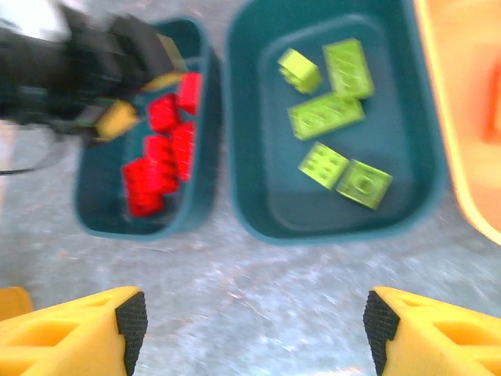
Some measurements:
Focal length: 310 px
When the orange tub at 459,29 is moved to the olive-green lego brick at 364,184, does it go right or left in the photo? left
To bring the slanted long green brick at 301,74 to the orange tub at 459,29, should the robot move it toward the left or the right side of the image? right
For grasp planning: is the width of the slanted long green brick at 301,74 less than 4 centimetres? Yes.
Which way in the image, up or down, should the robot move the olive-green lego brick at 364,184 to put it at the slanted long green brick at 301,74? up
Which vertical direction in the frame gets the olive-green lego brick at 364,184 over to the orange tub at 459,29? up
